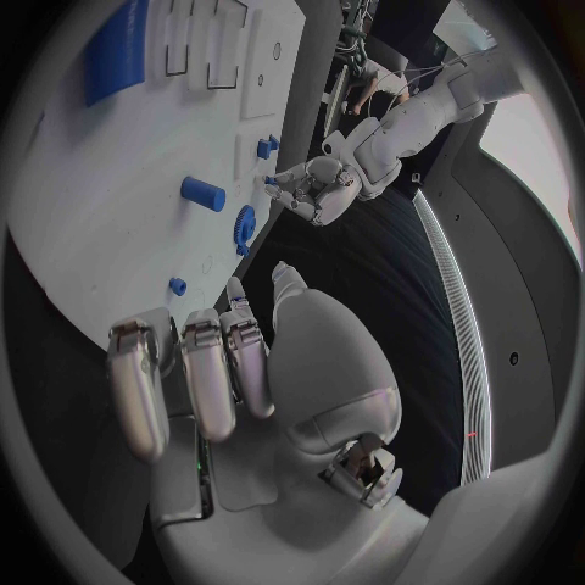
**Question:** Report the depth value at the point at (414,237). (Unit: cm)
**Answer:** 110.9

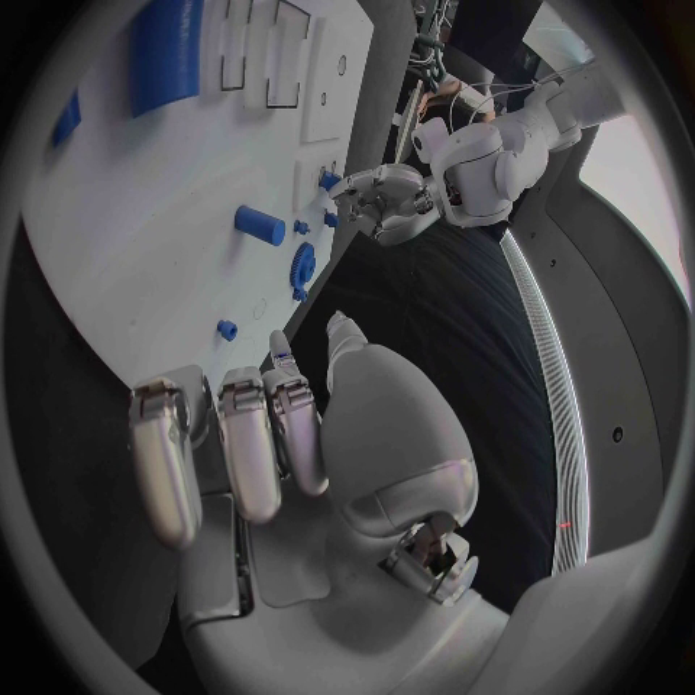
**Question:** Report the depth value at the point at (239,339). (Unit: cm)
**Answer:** 20.3

